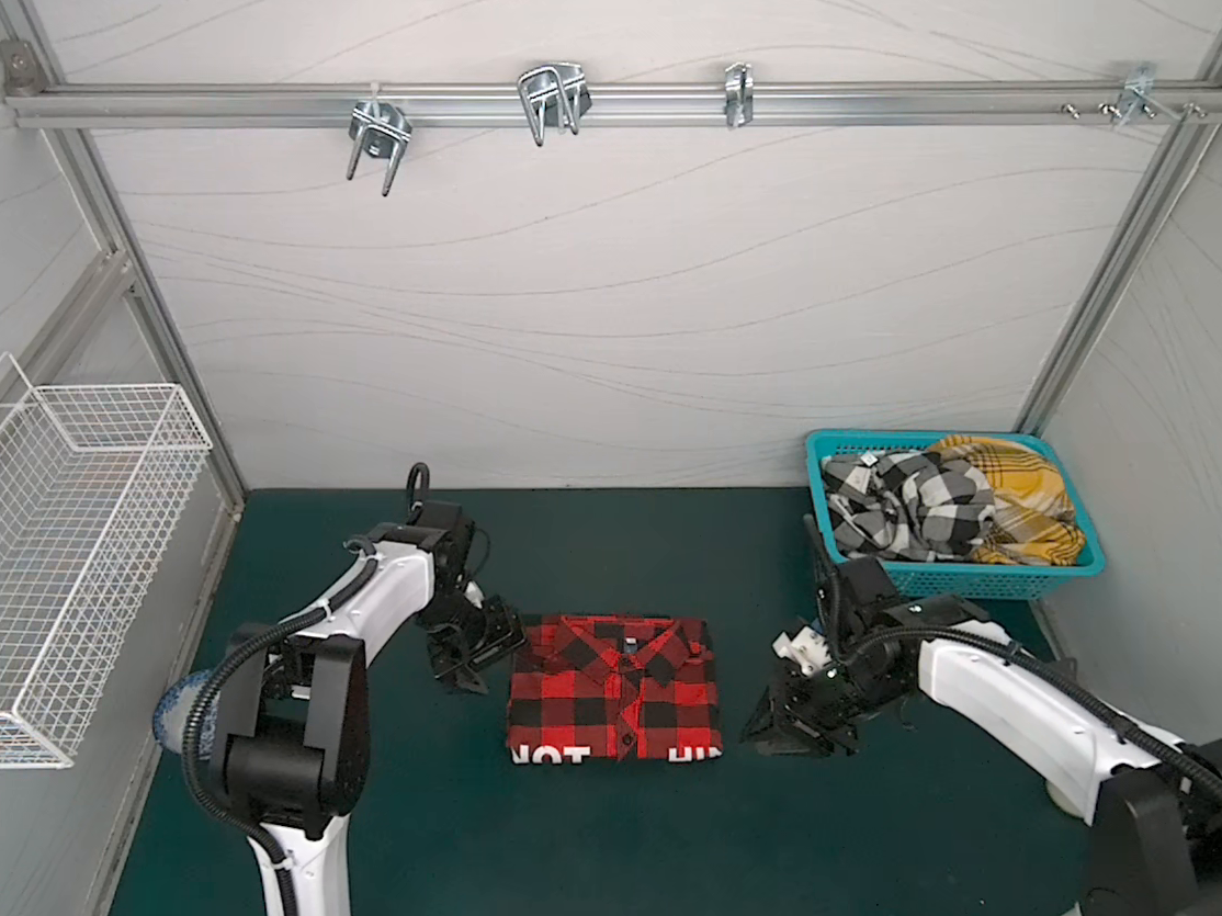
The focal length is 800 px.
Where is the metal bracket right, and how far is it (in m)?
(1139, 95), 0.790 m
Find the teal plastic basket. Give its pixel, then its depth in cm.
(953, 513), 105.3 cm
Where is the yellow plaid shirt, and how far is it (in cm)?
(1033, 519), 107.0 cm
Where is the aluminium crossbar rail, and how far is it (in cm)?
(1052, 102), 81.9 cm
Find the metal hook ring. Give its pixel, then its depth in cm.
(739, 112), 80.5 cm
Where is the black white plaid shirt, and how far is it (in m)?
(952, 501), 1.065 m
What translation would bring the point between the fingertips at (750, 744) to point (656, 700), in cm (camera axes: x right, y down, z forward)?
-9.2, -2.8, 10.6
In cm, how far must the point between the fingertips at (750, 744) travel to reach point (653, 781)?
14.7
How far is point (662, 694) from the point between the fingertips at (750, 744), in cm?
15.2
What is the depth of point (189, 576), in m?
1.184
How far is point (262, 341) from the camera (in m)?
1.075
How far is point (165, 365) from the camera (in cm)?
106.5
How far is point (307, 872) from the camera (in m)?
0.577
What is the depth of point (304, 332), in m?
1.052
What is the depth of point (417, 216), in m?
0.923
